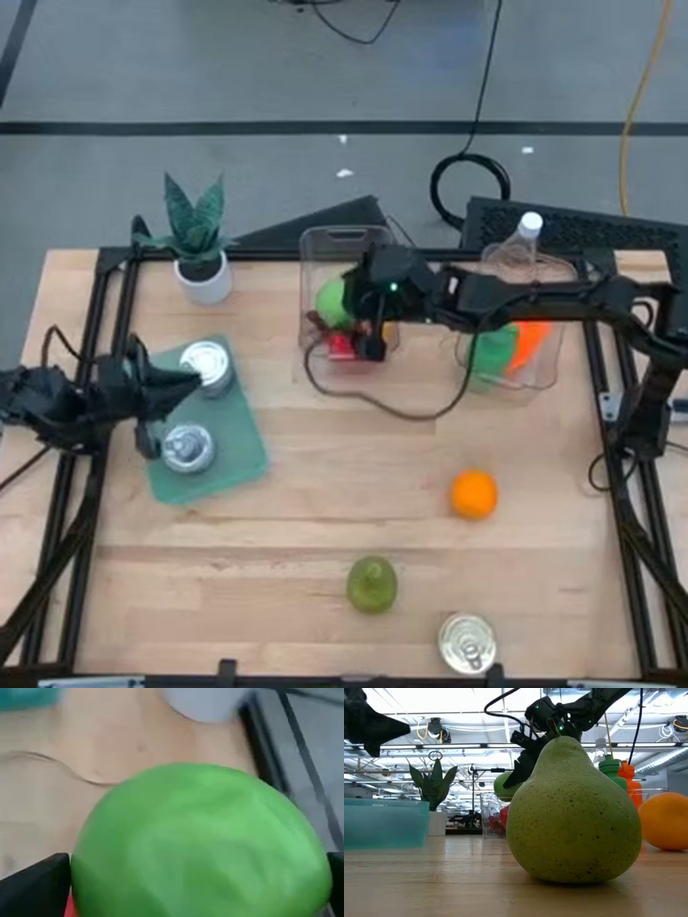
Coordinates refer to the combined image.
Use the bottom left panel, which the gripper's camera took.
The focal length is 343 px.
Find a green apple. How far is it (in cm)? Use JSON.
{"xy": [200, 876], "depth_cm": 7.6}
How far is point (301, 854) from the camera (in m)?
0.084
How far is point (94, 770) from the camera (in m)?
0.284
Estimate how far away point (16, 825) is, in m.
0.239
